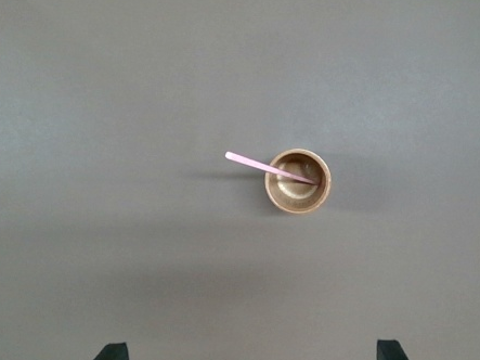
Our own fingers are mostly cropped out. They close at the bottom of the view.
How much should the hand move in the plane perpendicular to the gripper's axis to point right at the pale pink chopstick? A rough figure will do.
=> right by 9 mm; up by 46 mm
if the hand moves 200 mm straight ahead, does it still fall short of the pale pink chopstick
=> yes
